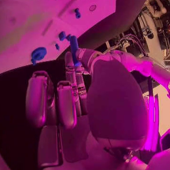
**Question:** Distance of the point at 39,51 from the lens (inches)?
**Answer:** Approximately 7 inches.

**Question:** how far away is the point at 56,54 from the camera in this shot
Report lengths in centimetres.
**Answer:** I'd estimate 33 centimetres.

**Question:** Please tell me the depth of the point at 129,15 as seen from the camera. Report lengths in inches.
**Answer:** The depth is 9 inches.

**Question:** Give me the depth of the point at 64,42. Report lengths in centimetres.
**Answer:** About 25 centimetres.

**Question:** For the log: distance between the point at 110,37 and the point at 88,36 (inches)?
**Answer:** It's about 13 inches.

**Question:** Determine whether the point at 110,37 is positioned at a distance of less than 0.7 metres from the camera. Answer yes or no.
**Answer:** yes

